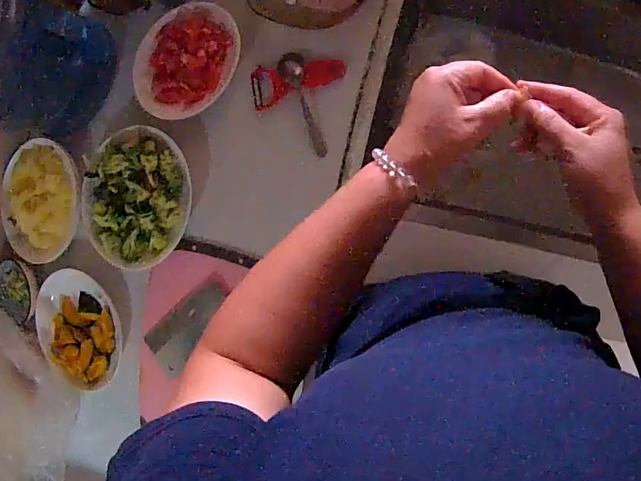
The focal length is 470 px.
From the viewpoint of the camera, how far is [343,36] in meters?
0.590

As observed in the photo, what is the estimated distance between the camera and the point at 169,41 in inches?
24.19

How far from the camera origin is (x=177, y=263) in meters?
0.669

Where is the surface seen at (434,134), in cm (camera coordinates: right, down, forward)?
(7.7, -7.5, 31.6)

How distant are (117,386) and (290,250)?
501 mm

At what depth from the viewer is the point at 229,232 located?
652mm

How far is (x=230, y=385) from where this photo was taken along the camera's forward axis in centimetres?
29.7

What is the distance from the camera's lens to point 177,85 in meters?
0.621

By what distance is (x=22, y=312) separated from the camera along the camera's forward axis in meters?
0.673

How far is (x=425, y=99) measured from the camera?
1.056 feet

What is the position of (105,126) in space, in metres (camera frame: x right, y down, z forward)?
(-0.331, -0.169, 0.636)

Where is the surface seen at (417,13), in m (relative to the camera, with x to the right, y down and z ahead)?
(0.142, -0.382, 0.709)

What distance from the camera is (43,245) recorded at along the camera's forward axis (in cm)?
65.8
